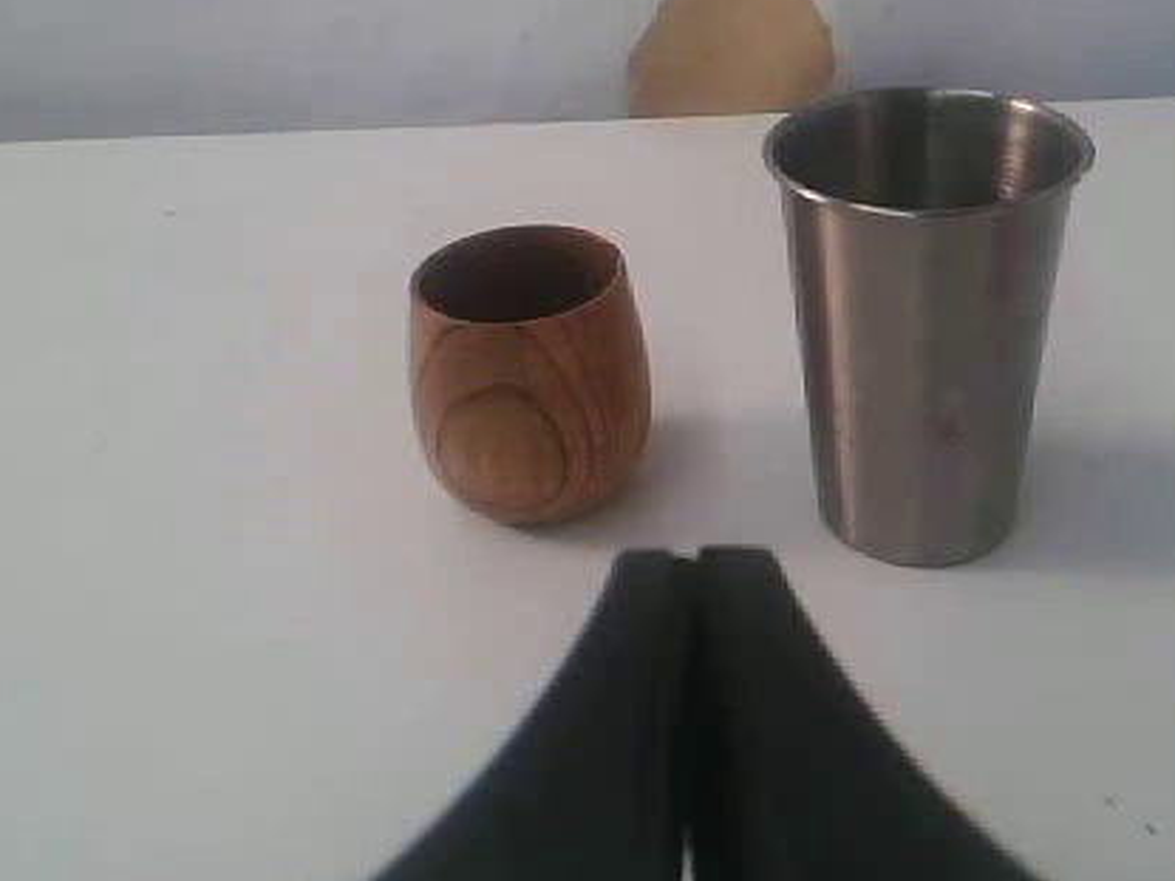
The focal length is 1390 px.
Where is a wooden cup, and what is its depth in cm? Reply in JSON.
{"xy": [525, 369], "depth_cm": 38.1}
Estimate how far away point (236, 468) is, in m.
0.45
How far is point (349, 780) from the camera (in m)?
0.34
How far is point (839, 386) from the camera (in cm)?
37.7
